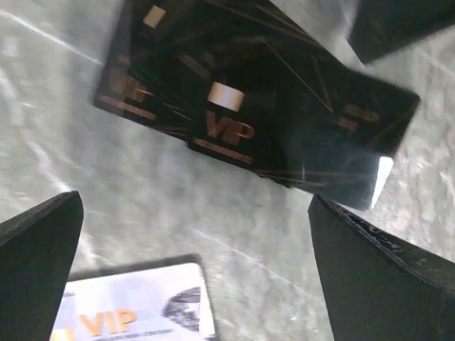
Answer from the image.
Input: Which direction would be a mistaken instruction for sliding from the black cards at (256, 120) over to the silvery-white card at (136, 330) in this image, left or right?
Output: right
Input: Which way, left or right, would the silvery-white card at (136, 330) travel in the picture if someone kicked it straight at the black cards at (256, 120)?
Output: right
